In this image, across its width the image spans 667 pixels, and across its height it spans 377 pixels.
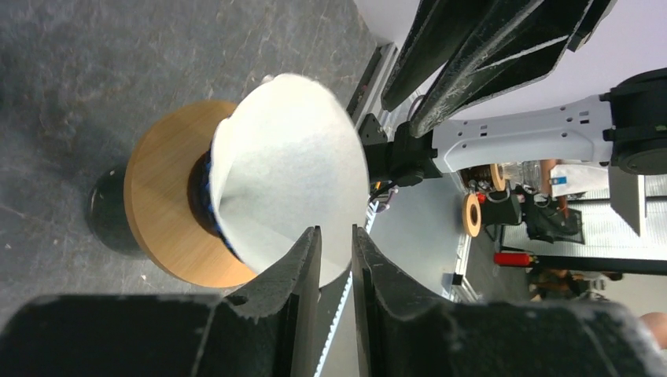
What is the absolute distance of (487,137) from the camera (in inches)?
16.72

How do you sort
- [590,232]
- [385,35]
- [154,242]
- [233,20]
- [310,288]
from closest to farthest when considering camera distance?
1. [310,288]
2. [154,242]
3. [233,20]
4. [385,35]
5. [590,232]

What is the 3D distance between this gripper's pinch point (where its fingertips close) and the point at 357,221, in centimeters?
6.5

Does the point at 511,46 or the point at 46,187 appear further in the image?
the point at 46,187

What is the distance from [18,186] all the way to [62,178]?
0.026 m

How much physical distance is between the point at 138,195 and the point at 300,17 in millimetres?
415

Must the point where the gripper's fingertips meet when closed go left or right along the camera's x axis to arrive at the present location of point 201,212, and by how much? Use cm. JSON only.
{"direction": "left", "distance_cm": 7.9}

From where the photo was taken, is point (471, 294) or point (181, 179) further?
point (471, 294)

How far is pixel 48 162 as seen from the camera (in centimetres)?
25.9

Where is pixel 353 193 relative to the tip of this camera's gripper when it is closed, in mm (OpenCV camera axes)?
(11, -16, 68)

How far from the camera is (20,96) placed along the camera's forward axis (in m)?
0.249

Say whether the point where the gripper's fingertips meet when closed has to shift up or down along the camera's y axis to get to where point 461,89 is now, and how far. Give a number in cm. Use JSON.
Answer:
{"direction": "up", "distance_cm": 6.6}

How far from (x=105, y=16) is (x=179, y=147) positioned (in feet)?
0.654

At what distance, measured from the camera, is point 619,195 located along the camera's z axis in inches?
37.03

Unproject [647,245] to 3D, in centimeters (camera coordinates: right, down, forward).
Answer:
(310.5, 56.7, 338.2)

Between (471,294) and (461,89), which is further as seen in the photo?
(471,294)

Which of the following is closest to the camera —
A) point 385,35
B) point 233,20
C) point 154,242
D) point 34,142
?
point 154,242

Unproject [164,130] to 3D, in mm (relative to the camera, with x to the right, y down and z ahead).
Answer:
(-98, -33, 190)

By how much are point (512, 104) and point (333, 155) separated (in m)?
0.656

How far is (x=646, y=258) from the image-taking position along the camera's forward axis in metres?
3.355

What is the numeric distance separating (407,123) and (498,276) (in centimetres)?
432.1

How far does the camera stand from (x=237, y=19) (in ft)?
1.342

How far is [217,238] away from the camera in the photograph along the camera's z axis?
209 millimetres

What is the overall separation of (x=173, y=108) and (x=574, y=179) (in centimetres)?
171.6

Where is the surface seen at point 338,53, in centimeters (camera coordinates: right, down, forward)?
(0.0, -22.6, 56.5)

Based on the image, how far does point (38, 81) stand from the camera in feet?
0.847

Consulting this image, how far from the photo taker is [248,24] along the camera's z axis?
42.1 cm
